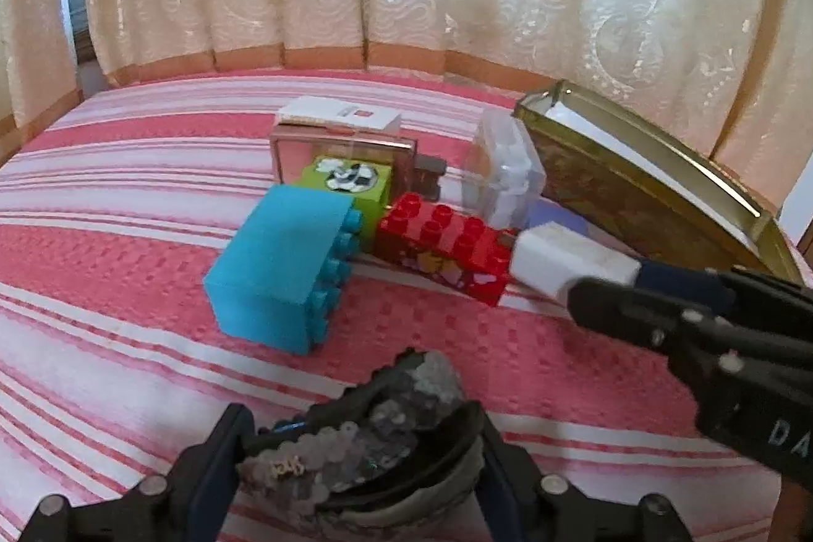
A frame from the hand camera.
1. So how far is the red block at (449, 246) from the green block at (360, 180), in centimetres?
approx 5.0 centimetres
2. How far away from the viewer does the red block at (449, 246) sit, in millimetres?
Roughly 153 millimetres from the viewpoint.
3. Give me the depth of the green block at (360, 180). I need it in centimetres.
16.3 centimetres.
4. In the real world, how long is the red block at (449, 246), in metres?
around 0.058 metres
